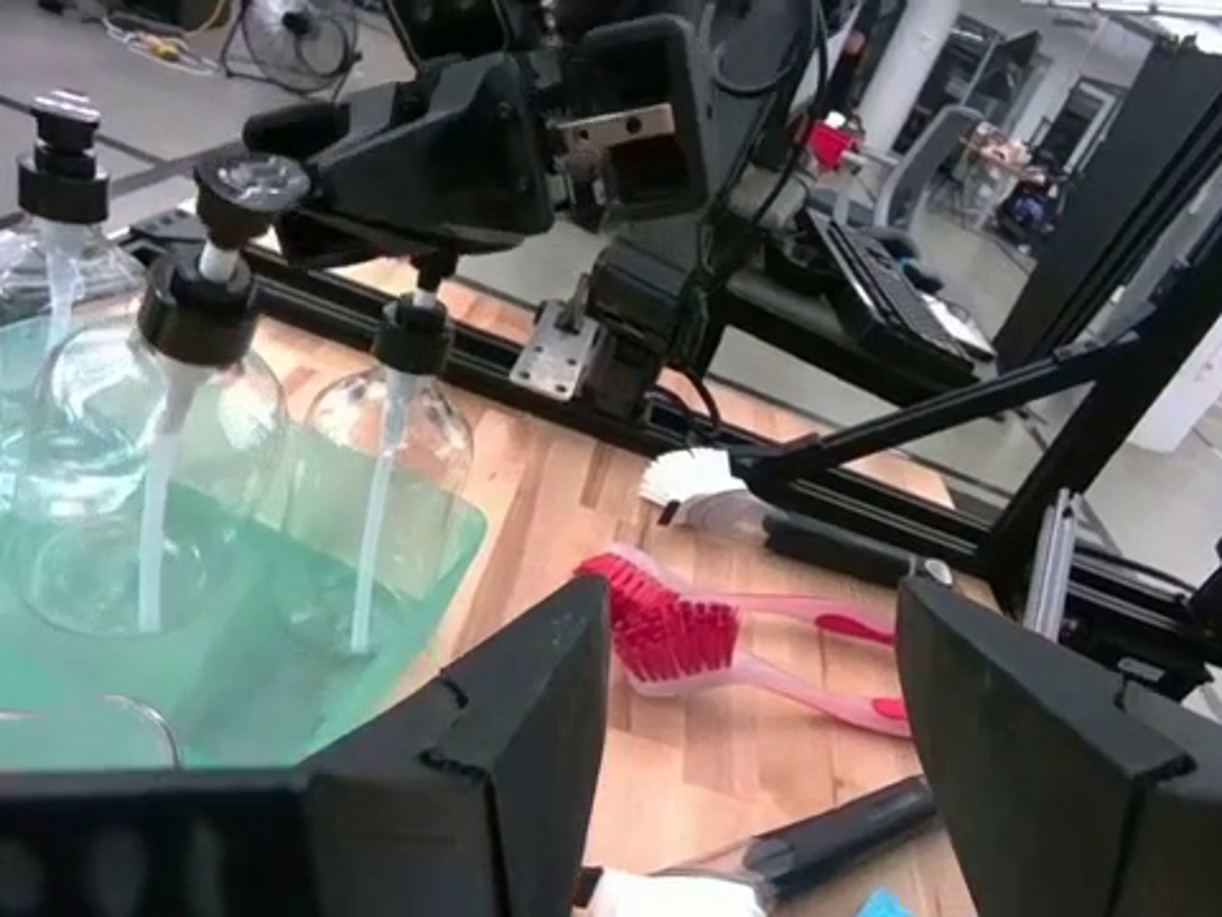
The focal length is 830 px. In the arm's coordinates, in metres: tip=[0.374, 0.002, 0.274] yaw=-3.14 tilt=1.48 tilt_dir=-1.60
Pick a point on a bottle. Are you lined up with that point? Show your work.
Bottle: at (49, 278)
Spot straight below the gripper: below the image
Gap right in the image ≈ -0.259 m
Gap up in the image ≈ 0.260 m
Image right, in the arm's axes = (cos(yaw), sin(yaw)) = (cos(-3.14), sin(-3.14)) = (-1.000, -0.002)
Image up, in the arm's axes = (-sin(yaw), cos(yaw)) = (0.002, -1.000)
Move = gap right × image right + gap up × image up = -0.259 × (-1.000, -0.002) + 0.260 × (0.002, -1.000) = (0.260, -0.259) m
Goal = tip + move = (0.374, 0.002) + (0.260, -0.259) = (0.634, -0.257) m
Length of the move = √(0.260² + (-0.259)²) = 0.367 m
Lined up (within 0.02 m)? 0.367 ≥ 0.02, so no
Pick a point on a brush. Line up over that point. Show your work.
Brush: at (642, 584)
Spot straight below the gripper: below the image
Gap right in the image ≈ 0.044 m
Gap up in the image ≈ 0.313 m
Image right, in the arm's axes = (cos(yaw), sin(yaw)) = (cos(-3.14), sin(-3.14)) = (-1.000, -0.002)
Image up, in the arm's axes = (-sin(yaw), cos(yaw)) = (0.002, -1.000)
Move = gap right × image right + gap up × image up = 0.044 × (-1.000, -0.002) + 0.313 × (0.002, -1.000) = (-0.043, -0.313) m
Goal = tip + move = (0.374, 0.002) + (-0.043, -0.313) = (0.331, -0.311) m
Length of the move = √((-0.043)² + (-0.313)²) = 0.316 m
Lined up to begin with (within 0.02 m)? 0.316 ≥ 0.02, so no
